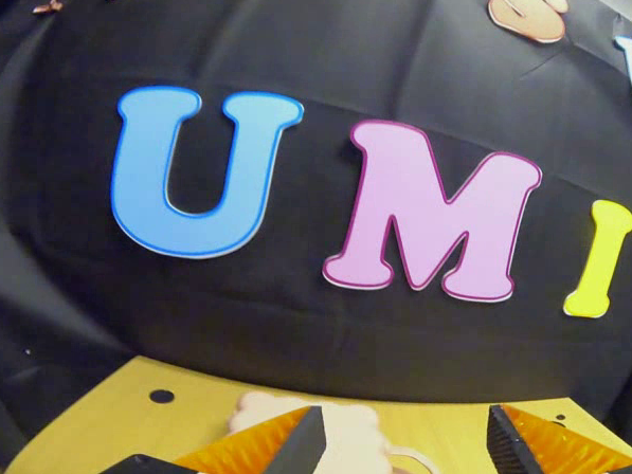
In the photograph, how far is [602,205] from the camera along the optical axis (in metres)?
0.515

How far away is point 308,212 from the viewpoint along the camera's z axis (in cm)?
53.6

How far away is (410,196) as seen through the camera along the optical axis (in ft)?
1.721

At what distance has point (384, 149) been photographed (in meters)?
0.520

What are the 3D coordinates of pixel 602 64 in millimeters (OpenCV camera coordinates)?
(616, -497, 492)

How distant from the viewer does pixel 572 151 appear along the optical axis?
1.676 ft

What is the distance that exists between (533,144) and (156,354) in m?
0.865

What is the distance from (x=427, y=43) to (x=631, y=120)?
52.0 cm

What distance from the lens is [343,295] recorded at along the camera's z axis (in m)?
0.556

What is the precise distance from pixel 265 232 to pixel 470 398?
0.545 metres

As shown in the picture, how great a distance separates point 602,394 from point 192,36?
129.5 centimetres

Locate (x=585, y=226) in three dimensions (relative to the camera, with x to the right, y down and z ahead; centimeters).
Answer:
(52.0, -3.1, 52.1)

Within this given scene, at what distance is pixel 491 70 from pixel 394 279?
476mm

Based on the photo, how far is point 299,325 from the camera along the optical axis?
568 millimetres

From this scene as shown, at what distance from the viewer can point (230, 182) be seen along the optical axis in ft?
1.717

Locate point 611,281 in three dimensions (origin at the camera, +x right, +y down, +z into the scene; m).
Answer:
(0.623, 0.105, 0.530)

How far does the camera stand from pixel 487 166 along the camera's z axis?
0.514 meters

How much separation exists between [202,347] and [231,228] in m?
0.263
